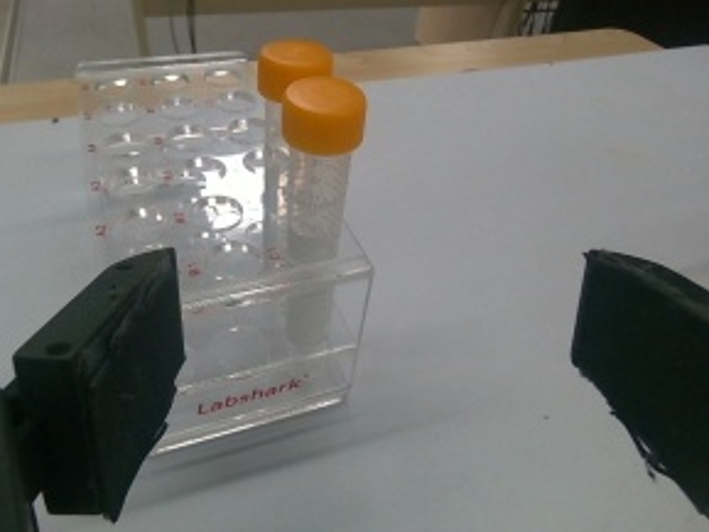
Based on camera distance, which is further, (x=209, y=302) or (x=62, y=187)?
(x=62, y=187)

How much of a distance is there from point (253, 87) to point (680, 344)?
212 millimetres

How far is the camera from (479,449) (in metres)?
0.199

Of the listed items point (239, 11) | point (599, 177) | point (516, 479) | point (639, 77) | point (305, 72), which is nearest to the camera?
point (305, 72)

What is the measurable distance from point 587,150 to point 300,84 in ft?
0.977

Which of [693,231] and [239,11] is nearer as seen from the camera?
[693,231]

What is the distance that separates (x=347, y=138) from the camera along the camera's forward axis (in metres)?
0.130

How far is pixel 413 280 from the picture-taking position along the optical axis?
261 millimetres

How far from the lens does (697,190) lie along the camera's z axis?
35.1cm

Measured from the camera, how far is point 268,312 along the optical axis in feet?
0.520

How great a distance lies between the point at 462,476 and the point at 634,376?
132 millimetres

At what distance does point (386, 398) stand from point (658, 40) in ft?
4.476

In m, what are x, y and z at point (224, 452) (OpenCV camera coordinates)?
(-0.046, 0.066, 0.186)

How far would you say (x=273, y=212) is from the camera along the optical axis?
0.570 feet

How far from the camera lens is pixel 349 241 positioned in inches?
6.68

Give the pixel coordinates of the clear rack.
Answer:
(226, 346)

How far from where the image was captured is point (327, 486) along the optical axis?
0.597 feet

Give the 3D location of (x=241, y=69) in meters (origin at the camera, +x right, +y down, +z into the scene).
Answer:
(-0.053, -0.092, 0.248)
